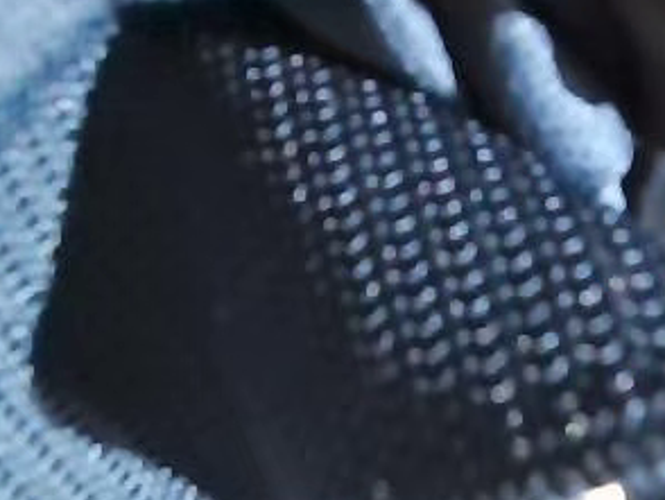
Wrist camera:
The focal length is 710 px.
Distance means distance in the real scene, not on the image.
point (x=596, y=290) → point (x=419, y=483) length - 0.024 m
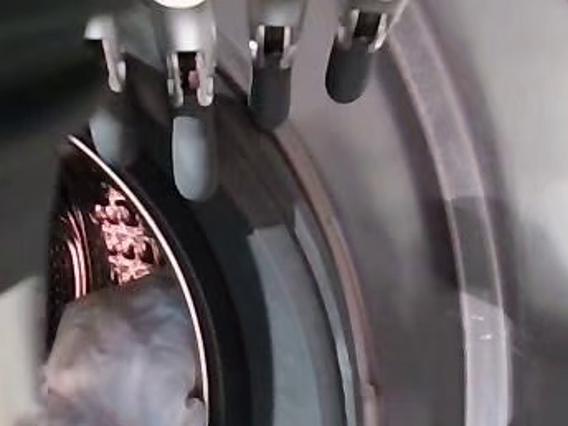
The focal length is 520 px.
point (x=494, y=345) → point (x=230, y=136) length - 0.138 m
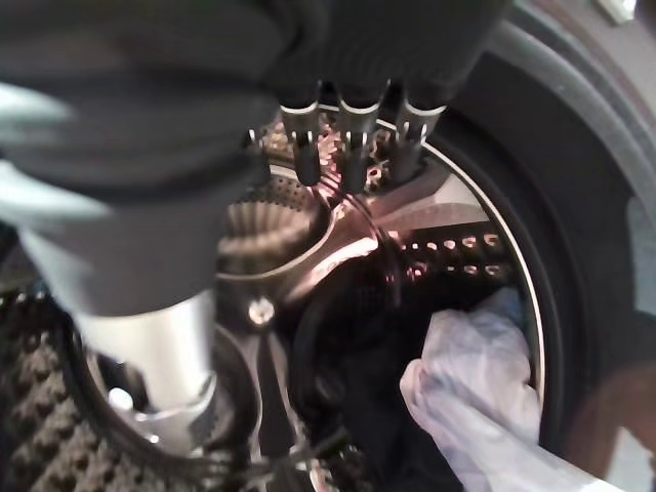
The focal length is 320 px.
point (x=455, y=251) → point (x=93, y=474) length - 0.502 m
